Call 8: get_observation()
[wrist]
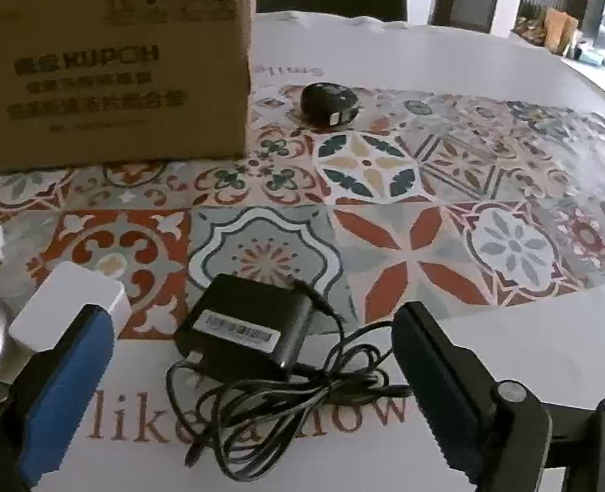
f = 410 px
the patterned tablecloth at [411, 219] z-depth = 28.4 cm.
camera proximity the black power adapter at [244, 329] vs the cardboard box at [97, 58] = The black power adapter.
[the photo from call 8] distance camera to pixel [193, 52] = 23.3 cm.
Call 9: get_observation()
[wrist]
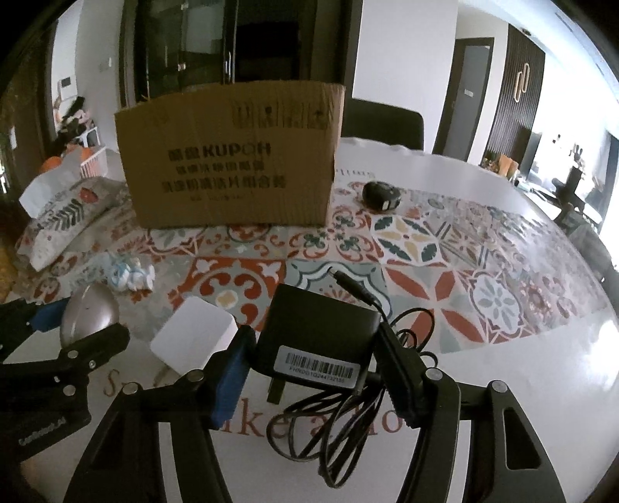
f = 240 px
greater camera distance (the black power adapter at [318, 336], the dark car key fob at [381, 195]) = The dark car key fob.
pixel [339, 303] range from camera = 10.5 cm.
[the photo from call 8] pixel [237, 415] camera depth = 16.6 cm.
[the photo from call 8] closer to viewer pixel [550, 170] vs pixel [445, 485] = Pixel [445, 485].
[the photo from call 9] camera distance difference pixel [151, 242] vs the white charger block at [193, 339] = 9.7 cm.
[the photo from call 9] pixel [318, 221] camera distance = 25.5 cm.
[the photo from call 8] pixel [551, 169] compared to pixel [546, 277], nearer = Pixel [546, 277].
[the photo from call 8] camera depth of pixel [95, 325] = 9.9 cm.
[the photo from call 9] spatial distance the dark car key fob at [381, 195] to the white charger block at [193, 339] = 26.6 cm.
